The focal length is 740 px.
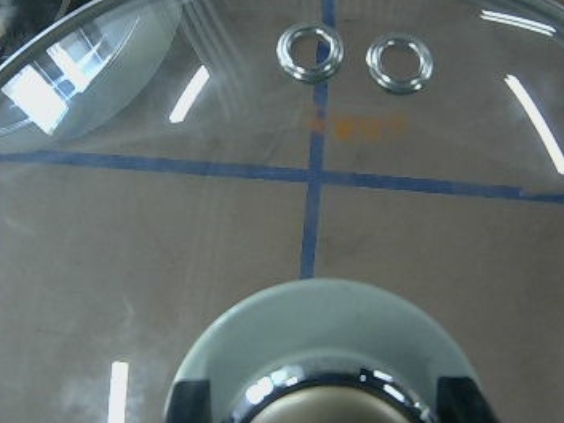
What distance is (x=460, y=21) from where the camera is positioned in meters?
0.213

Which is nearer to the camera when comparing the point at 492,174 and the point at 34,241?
the point at 34,241

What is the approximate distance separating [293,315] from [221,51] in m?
0.096

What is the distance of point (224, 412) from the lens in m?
0.152

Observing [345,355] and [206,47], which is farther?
[206,47]

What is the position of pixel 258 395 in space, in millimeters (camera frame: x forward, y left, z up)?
(146, 5, -35)

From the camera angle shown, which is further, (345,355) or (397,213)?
(397,213)

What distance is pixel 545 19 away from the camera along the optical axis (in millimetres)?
205

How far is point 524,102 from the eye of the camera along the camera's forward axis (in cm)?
22.2

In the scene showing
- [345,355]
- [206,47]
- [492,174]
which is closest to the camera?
[345,355]

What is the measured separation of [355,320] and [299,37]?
9.7 centimetres

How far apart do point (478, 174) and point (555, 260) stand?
0.084 meters

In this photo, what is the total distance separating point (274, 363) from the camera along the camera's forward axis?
15.7 centimetres

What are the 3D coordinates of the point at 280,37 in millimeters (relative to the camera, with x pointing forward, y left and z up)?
(224, 0, 54)

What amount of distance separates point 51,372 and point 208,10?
0.405 ft

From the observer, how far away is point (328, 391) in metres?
0.142

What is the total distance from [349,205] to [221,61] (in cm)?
30.8

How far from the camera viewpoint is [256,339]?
164 mm

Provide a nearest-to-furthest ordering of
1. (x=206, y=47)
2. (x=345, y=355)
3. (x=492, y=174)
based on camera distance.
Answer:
(x=345, y=355) < (x=206, y=47) < (x=492, y=174)

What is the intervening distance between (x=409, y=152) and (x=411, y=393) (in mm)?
382

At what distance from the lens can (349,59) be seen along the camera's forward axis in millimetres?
228

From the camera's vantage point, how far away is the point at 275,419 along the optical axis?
0.141 metres

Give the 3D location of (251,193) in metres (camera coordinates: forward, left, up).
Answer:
(0.531, 0.022, 0.013)
